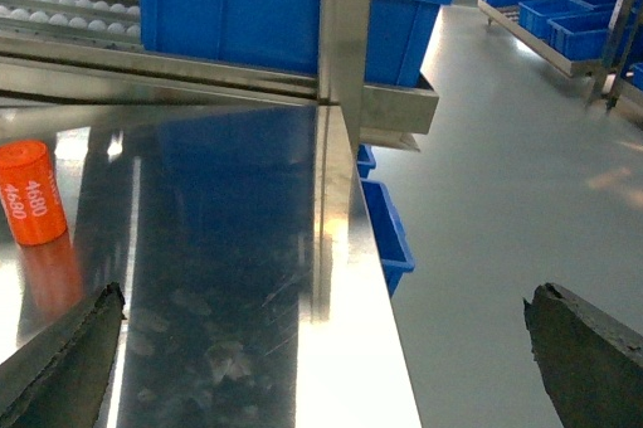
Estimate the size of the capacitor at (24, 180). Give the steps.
Actual size ≈ 9.6 cm
Endpoints: (15, 141), (40, 246)
Size in pixels = √((40 - 15)² + (246 - 141)²) = 108 px
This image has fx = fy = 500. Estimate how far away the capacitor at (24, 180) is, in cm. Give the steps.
Depth = focal length × actual size / size in pixels = 500 × 9.6 / 108 = 44.4 cm
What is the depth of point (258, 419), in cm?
30.5
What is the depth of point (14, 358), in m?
0.077
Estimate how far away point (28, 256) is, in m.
0.442
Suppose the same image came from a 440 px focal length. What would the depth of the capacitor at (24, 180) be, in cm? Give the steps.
Depth = focal length × actual size / size in pixels = 440 × 9.6 / 108 = 39.1 cm
